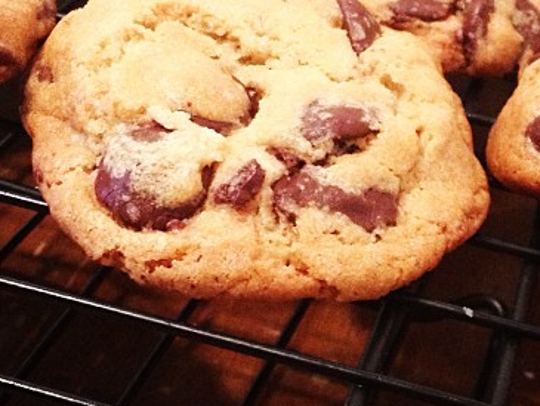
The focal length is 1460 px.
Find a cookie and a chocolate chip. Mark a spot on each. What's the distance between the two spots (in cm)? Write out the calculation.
Cookie: pixel (250, 142), depth ~ 23.3 cm
Chocolate chip: pixel (335, 200), depth ~ 23.1 cm
Gap across the image ~ 1.6 cm
Depth gap = 23.3 - 23.1 = 0.2 cm
Distance = sqrt(gap across the image**2 + depth gap**2) = sqrt(1.6**2 + 0.2**2) = 1.6 cm
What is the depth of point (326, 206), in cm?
23.1
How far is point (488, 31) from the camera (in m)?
0.276
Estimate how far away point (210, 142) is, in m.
0.230
